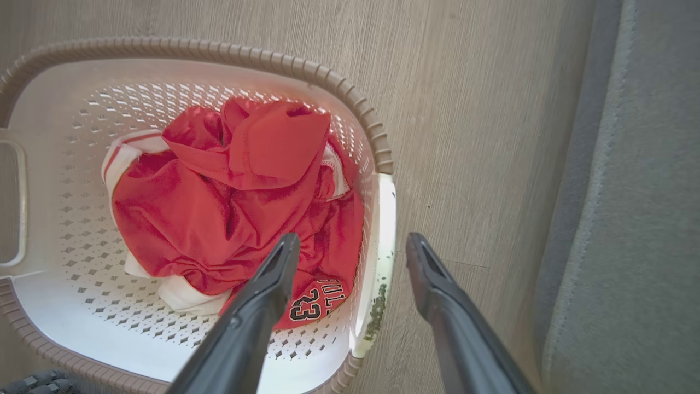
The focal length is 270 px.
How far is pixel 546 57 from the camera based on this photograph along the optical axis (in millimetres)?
292

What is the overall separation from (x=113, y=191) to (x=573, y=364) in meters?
0.369

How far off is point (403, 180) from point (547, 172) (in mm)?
159

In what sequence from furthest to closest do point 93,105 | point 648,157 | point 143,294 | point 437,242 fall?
point 437,242
point 143,294
point 93,105
point 648,157

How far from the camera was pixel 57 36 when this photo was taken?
34.3cm

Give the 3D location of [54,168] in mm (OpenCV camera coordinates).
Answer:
(-236, -22, 207)

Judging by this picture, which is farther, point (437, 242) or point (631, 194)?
point (437, 242)

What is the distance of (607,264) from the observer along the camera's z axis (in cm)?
16.2

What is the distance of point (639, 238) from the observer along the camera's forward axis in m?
0.146

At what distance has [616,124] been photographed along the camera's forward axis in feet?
0.573

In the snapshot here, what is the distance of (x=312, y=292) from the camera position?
257mm

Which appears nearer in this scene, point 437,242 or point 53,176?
point 53,176

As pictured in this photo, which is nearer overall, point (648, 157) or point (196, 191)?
point (648, 157)

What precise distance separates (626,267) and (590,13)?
29.8cm

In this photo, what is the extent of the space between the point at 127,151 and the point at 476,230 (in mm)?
355

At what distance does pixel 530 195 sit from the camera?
30.1cm

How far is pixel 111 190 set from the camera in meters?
0.226

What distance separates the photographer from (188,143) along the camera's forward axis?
0.738ft

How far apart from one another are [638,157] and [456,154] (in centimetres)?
16.1

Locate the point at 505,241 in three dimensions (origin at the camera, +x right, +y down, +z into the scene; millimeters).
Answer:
(177, 52, 306)

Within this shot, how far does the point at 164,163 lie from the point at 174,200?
0.117 feet

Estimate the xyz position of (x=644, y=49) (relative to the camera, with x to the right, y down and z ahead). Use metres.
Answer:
(0.186, -0.092, 0.161)

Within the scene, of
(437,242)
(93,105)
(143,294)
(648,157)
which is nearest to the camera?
(648,157)
